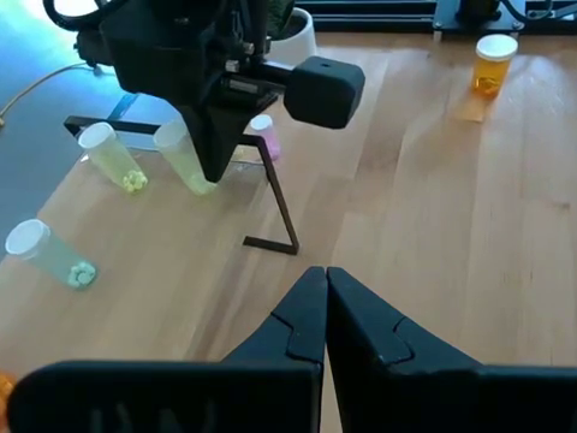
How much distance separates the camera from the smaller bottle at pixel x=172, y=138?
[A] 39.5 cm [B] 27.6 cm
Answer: B
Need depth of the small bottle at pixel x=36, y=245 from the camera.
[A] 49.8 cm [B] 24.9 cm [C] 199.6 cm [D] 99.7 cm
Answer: B
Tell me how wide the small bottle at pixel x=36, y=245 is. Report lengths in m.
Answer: 0.023 m
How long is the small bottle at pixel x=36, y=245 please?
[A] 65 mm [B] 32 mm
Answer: A
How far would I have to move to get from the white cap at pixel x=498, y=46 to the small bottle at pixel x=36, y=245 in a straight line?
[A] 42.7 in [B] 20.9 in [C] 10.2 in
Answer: B
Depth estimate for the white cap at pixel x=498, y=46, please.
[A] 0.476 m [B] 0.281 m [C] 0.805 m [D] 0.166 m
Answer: A
